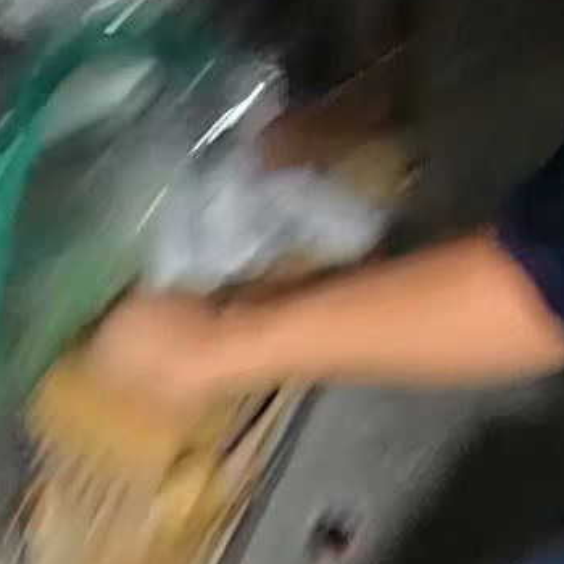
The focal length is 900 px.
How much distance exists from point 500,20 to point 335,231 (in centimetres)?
118.7

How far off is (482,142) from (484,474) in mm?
1008

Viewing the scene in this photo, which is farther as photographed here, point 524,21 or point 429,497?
point 524,21

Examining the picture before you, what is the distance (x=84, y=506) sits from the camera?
619mm

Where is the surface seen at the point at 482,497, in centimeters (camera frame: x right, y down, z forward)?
(21.0, 22.4, 96.7)

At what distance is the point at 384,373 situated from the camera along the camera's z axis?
22.16 inches

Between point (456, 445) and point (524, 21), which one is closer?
point (456, 445)

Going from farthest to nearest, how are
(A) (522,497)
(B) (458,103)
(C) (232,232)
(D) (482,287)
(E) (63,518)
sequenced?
(B) (458,103), (A) (522,497), (C) (232,232), (E) (63,518), (D) (482,287)

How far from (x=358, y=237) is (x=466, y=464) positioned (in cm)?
28.1

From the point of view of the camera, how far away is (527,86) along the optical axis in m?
1.907

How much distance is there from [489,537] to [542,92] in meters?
1.234

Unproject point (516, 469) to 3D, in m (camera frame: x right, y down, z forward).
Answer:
(0.246, 0.197, 0.971)

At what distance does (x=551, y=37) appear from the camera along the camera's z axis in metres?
1.935

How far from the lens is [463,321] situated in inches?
21.01

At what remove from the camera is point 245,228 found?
77.7 centimetres

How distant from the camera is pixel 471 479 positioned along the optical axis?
3.204ft

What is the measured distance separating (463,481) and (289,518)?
0.333 m

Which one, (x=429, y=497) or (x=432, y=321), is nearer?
(x=432, y=321)

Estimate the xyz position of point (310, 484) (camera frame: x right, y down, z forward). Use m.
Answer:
(0.038, 0.272, 1.239)

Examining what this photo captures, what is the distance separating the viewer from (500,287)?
52.1 centimetres

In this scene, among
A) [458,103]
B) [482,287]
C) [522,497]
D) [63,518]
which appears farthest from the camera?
[458,103]

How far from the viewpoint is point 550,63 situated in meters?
1.930

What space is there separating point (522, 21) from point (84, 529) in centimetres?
161.2
